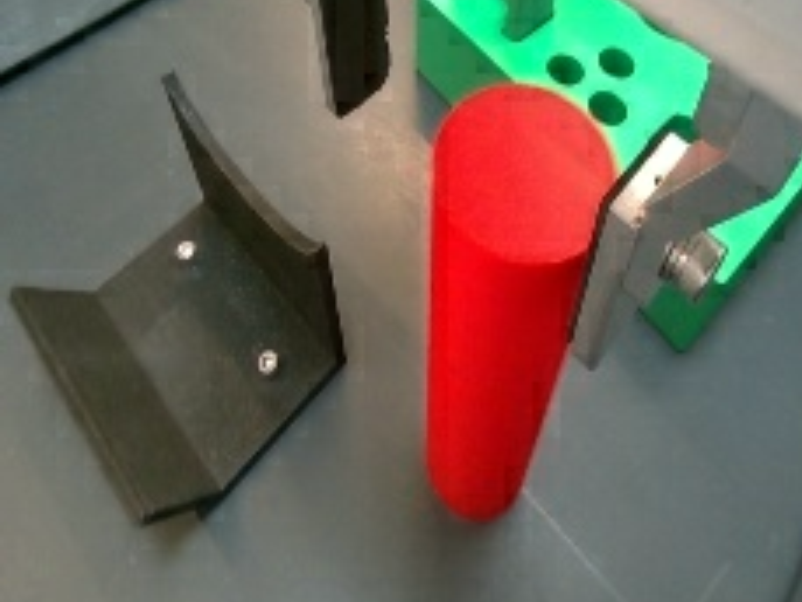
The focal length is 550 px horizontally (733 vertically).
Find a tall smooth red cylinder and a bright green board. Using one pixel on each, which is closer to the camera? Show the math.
Tall smooth red cylinder: pixel (520, 176), depth: about 14.1 cm
Bright green board: pixel (600, 54), depth: about 32.5 cm
Compare the depths: 14.1 < 32.5
Closer: tall smooth red cylinder
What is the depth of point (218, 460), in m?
0.255
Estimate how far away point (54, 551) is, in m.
0.242
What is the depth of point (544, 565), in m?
0.246
